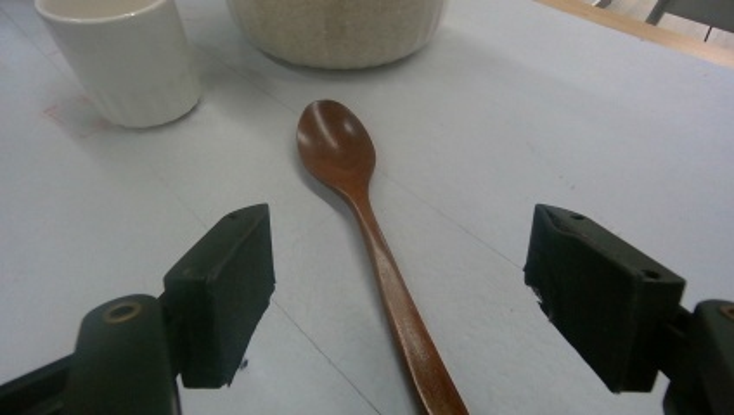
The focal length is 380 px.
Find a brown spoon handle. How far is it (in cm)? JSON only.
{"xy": [437, 391], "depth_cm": 14.0}
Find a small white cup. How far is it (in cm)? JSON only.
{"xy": [118, 37], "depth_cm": 18.5}
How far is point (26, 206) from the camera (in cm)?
19.1
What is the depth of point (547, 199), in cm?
20.8
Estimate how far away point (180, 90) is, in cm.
22.5
